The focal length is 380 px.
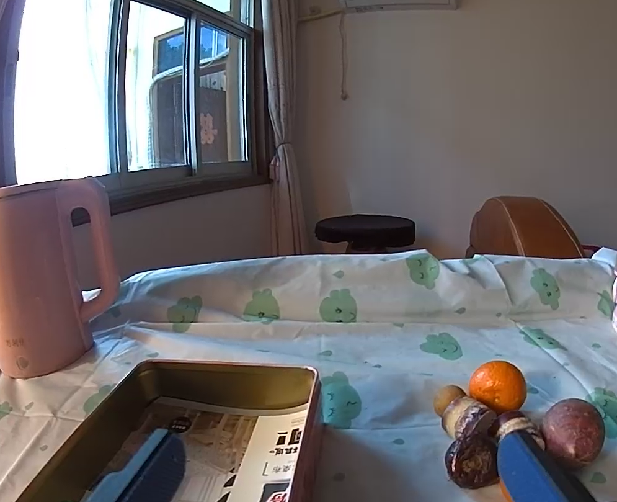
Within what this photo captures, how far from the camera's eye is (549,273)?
45.2cm

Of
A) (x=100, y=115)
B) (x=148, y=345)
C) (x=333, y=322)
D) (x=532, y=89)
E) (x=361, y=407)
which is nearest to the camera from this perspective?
(x=361, y=407)

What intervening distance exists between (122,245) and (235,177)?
0.92 meters

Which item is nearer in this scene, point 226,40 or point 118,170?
point 118,170

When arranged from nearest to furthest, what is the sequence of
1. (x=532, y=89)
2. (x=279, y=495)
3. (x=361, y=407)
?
(x=279, y=495)
(x=361, y=407)
(x=532, y=89)

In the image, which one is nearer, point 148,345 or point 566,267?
point 148,345

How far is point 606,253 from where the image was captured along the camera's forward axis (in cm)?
50.0

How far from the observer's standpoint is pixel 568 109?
1981 mm

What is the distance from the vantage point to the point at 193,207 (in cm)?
174.4

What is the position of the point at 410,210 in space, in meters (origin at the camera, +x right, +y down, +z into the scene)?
(0.683, -0.288, 2.518)

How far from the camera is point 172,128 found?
175.2 cm

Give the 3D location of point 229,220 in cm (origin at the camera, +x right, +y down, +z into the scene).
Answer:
(-43.0, -17.3, 203.5)

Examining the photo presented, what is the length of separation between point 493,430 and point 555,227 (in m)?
1.33

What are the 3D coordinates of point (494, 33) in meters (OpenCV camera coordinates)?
(1.180, -1.545, 2.046)

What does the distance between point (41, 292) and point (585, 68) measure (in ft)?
9.65

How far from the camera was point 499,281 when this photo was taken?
44.6 cm

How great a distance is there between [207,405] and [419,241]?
2414 millimetres

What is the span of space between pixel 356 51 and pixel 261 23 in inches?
26.76

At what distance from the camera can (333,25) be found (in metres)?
2.40

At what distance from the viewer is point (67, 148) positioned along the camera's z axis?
116.8 centimetres

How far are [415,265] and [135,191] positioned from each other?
129.1cm

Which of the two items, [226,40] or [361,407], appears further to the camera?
[226,40]

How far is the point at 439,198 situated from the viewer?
243.2 cm
